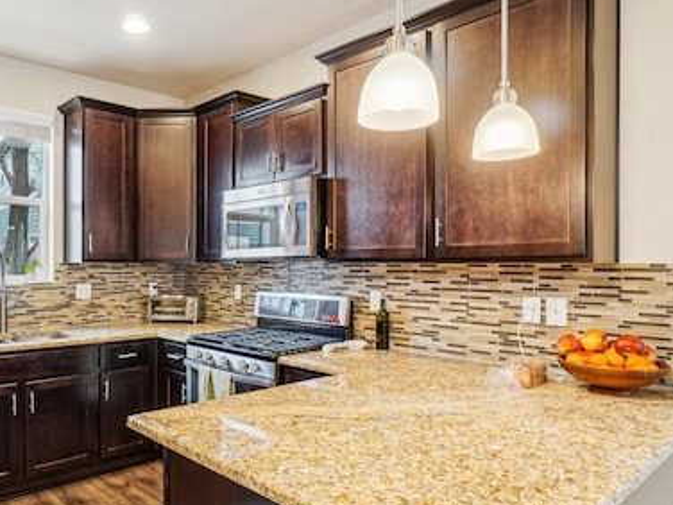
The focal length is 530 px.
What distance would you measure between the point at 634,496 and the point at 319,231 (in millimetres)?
1761

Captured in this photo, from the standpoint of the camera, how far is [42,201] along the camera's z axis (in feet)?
11.8

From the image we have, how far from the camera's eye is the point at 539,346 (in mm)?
2538

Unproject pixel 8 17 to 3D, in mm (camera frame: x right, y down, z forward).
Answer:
(-1872, -1349, 2806)

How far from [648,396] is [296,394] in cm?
123

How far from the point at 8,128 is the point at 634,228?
12.0 feet

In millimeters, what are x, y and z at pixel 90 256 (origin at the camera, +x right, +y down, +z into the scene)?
(-1729, 29, 3511)

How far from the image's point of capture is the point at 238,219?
339 cm

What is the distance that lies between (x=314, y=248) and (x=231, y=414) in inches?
57.4

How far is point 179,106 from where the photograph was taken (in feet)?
14.8

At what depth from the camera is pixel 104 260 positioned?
11.8 feet

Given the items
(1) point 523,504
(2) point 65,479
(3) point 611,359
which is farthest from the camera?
(2) point 65,479

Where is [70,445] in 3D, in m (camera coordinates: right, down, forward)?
(-1.64, 1.19, 3.04)

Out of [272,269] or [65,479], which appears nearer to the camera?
[65,479]

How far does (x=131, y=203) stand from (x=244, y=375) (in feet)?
5.60

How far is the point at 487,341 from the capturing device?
2680mm

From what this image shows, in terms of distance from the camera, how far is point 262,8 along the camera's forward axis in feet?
9.83

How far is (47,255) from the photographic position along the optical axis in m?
3.58

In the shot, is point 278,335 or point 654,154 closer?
point 654,154

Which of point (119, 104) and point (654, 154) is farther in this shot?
point (119, 104)

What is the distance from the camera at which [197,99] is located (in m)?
4.43

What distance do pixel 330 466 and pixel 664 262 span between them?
5.53ft

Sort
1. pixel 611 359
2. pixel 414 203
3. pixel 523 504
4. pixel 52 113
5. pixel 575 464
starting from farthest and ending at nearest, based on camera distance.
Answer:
pixel 52 113
pixel 414 203
pixel 611 359
pixel 575 464
pixel 523 504
